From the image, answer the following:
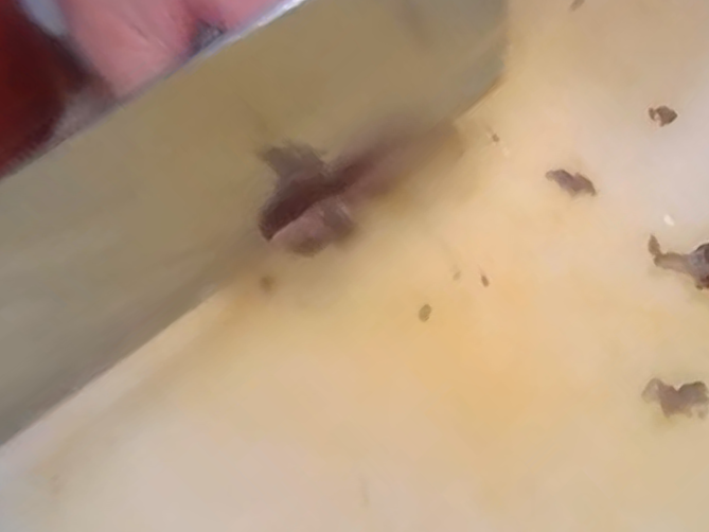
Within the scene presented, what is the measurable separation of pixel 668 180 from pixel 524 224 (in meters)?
0.05

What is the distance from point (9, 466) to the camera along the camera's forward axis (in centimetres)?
24.0

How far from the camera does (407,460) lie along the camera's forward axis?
216mm

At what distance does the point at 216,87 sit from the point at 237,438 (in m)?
0.11

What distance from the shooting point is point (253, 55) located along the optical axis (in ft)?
0.83

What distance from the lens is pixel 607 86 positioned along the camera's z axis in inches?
9.73

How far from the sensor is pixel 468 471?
0.692ft

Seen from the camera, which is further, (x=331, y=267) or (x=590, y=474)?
(x=331, y=267)

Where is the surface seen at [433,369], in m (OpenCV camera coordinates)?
(0.025, 0.031, 0.223)

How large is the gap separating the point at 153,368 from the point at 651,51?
19.5 cm

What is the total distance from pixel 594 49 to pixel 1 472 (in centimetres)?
22.9

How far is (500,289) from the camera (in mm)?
227

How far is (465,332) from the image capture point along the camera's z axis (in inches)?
8.84

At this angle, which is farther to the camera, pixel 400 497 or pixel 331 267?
pixel 331 267

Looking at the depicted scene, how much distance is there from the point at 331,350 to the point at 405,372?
2.4 centimetres

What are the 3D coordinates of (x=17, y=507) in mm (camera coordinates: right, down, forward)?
(-91, 68, 236)

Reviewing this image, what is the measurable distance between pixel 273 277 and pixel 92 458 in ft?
0.23

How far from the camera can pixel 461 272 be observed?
0.23 meters

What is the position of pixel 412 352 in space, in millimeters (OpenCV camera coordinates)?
(19, 26, 227)

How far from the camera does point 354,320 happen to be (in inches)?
9.24
